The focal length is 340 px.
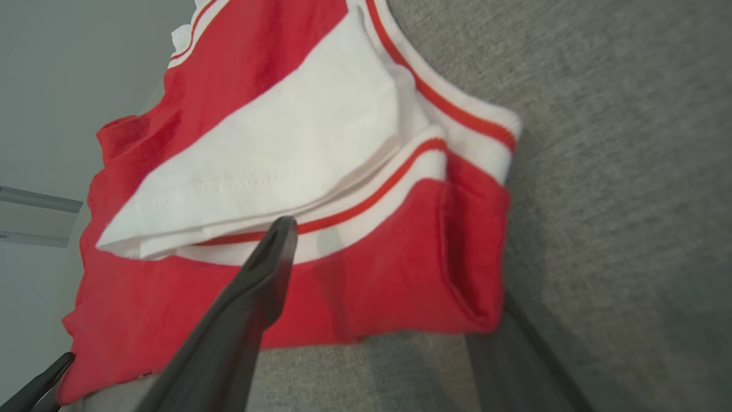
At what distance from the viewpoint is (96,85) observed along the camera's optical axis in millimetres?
603

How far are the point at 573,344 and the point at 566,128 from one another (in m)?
0.049

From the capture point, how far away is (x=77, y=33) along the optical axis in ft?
1.689

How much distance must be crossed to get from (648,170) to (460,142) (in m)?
0.038

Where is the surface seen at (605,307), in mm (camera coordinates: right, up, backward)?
(50, -21, -72)

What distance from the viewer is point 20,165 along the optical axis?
70.6cm

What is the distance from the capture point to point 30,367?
0.660 meters

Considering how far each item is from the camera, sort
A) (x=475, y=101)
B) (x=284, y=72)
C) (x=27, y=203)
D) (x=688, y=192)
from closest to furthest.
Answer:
(x=688, y=192)
(x=475, y=101)
(x=284, y=72)
(x=27, y=203)

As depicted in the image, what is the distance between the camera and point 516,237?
81 mm

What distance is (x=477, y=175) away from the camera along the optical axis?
0.078 m

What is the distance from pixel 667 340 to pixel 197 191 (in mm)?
147

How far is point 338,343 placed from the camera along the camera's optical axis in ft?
0.349

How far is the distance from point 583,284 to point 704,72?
0.161ft

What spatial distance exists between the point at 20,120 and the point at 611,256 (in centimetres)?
93.4

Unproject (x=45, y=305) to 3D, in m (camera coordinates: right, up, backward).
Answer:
(-0.741, -0.232, -0.727)

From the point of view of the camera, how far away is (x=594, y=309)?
0.239 ft

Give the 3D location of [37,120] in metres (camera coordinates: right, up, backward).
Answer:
(-0.665, 0.172, -0.625)

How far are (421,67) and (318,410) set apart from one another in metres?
0.117

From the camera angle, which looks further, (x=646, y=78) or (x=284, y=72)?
(x=284, y=72)

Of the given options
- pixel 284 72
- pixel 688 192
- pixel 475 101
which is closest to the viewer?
pixel 688 192

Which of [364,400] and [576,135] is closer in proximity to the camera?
[576,135]

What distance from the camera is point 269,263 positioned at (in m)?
0.073

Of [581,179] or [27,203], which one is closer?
[581,179]
